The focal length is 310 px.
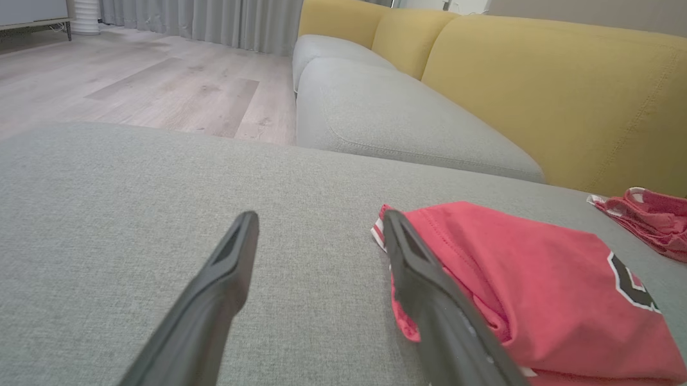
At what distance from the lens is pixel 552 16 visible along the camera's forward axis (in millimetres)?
1288

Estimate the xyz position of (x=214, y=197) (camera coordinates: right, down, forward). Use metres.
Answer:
(-0.123, 0.005, 0.291)

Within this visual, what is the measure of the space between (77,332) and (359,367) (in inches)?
6.52

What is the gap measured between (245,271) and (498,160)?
2.465 ft

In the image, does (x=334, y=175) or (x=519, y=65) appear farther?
(x=519, y=65)

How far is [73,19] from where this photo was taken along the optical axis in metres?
2.15

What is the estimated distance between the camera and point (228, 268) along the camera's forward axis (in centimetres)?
7.6

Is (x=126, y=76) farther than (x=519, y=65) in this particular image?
Yes

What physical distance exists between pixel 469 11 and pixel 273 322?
217.8 cm

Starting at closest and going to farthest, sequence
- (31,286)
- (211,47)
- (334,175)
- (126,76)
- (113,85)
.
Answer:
(31,286) → (334,175) → (113,85) → (126,76) → (211,47)

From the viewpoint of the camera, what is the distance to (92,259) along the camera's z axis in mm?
202

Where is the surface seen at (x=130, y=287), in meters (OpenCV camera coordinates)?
(-0.140, 0.062, 0.192)

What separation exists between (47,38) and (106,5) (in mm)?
1193

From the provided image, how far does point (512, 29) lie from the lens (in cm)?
106.4

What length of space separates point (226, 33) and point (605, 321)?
3.83 meters

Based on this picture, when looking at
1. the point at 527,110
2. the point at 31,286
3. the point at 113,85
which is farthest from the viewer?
the point at 113,85

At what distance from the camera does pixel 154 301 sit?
0.19 metres

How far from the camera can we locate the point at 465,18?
1406 millimetres

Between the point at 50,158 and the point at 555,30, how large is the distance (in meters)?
1.17

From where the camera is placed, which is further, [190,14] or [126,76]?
[190,14]

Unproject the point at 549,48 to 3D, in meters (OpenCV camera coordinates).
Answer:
(0.564, -0.397, 0.883)

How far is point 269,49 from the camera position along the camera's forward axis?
134.48 inches

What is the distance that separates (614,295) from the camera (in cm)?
21.6
